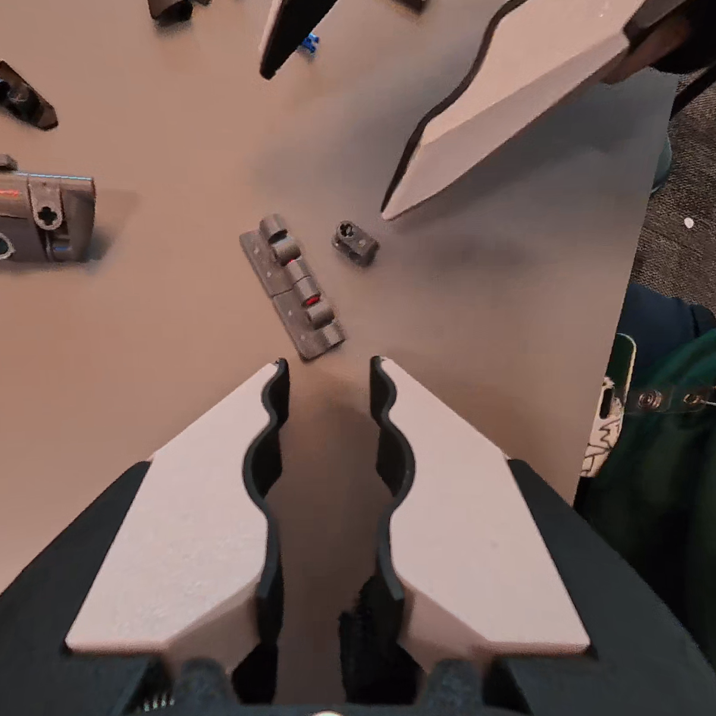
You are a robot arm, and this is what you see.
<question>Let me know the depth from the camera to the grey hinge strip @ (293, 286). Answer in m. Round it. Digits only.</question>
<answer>0.17</answer>
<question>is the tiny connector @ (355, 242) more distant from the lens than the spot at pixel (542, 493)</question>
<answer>Yes.</answer>
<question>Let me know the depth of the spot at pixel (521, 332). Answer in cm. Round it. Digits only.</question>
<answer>18</answer>
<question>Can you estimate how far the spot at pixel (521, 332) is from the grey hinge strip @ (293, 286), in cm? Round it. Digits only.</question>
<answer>9</answer>
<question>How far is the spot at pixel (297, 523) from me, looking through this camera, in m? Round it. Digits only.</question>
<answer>0.15</answer>
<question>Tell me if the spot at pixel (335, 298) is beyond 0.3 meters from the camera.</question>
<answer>No.</answer>
